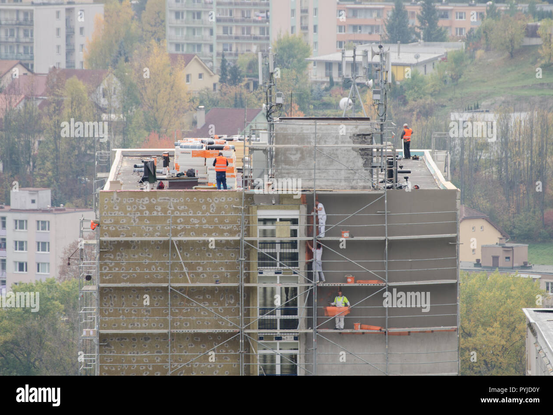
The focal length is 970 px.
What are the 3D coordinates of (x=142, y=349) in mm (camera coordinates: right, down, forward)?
(-4479, 4749, 32569)

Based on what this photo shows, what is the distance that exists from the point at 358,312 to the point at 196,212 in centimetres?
639

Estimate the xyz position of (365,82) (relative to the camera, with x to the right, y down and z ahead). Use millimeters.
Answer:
(4228, -5934, 46213)

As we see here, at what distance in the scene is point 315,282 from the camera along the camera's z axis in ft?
105

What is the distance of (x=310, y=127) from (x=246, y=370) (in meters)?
8.66

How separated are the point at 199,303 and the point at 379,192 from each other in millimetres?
7036

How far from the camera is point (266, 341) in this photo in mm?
33032

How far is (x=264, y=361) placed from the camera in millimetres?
33032

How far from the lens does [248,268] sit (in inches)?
1292

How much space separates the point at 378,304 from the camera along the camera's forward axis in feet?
107

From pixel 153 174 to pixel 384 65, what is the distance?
33.8 feet

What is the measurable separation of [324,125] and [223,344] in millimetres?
8297

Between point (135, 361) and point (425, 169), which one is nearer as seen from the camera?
point (135, 361)

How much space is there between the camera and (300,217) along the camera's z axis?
32.8 metres

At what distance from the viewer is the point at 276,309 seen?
108 feet

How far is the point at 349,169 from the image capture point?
33.9 metres

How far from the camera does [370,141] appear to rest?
112 feet

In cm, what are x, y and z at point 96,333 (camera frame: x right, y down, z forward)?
(-606, 424, 3279)

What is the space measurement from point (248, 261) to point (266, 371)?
3830 millimetres

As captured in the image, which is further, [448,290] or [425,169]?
[425,169]

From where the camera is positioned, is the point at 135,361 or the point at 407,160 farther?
the point at 407,160
